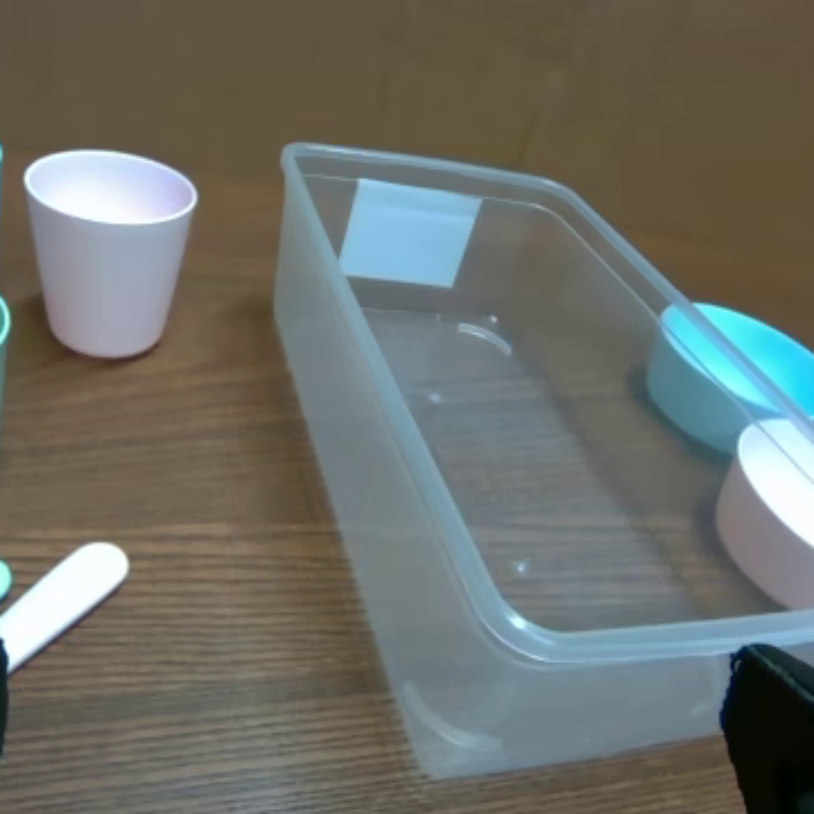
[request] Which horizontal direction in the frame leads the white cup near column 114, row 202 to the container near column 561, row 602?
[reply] Right.
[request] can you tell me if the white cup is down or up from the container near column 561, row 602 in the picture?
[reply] Up.
